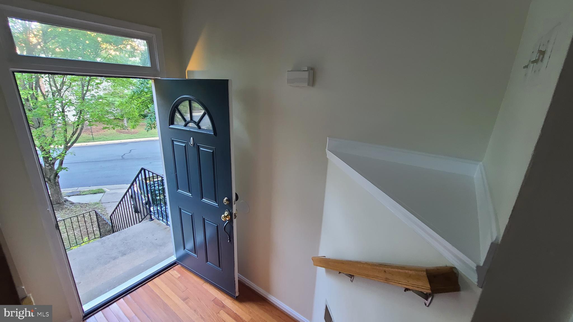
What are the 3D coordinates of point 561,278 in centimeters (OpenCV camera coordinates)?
(53, 23, 42)

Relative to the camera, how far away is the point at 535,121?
1.43ft

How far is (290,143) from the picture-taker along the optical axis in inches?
64.7

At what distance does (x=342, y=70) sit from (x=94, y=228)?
480 centimetres

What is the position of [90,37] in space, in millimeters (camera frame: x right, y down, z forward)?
(-1426, -903, 1599)

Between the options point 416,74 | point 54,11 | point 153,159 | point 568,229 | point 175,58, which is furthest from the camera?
point 153,159

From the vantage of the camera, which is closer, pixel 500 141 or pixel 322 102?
pixel 500 141

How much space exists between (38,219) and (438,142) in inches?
102

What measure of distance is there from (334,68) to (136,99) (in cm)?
346

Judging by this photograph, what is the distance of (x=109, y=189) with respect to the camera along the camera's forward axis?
15.6ft

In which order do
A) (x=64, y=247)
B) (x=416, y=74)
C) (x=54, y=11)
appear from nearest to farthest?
(x=416, y=74) → (x=54, y=11) → (x=64, y=247)

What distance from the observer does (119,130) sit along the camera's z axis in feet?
13.6

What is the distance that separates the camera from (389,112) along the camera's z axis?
1.22 m

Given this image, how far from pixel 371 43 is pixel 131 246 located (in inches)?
146

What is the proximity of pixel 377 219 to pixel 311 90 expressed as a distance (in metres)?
0.92

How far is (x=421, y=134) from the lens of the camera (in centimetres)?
116

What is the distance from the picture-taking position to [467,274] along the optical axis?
0.51m

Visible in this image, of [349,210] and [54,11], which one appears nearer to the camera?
[349,210]

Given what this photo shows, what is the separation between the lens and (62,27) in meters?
1.47

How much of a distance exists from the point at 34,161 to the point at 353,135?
211 centimetres

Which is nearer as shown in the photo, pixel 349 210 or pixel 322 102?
pixel 349 210

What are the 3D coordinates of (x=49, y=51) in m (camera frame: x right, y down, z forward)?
(-1.55, -0.72, 1.43)

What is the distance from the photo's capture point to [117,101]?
3.47 metres
